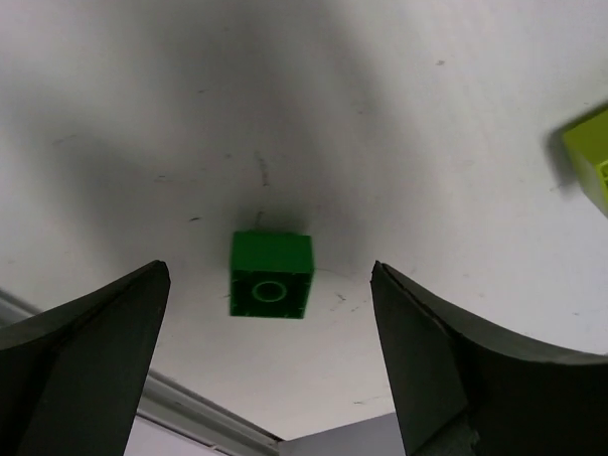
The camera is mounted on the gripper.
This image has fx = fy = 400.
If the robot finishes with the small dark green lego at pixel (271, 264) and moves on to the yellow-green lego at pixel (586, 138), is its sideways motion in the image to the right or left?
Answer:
right
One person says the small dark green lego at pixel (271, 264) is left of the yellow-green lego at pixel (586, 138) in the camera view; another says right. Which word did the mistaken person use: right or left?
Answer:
right
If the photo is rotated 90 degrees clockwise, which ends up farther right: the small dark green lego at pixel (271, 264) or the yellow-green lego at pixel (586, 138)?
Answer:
the yellow-green lego
